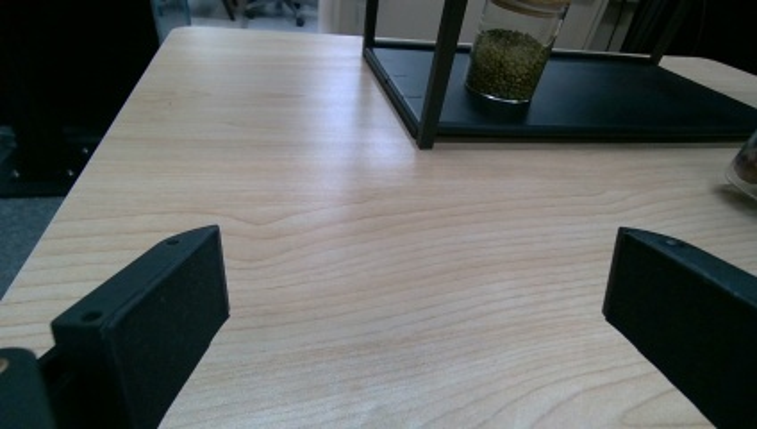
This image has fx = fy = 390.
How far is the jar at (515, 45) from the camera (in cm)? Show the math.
True size: about 6.0 cm
Endpoints: (477, 34), (548, 55)
Apparent size = sqrt((548 - 477)^2 + (55 - 34)^2) = 74 px
Distance = focal length * true size / apparent size = 390 * 6.0 / 74 = 31.6 cm
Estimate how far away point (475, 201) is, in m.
0.229
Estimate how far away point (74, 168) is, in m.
1.109
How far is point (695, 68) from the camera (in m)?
0.556
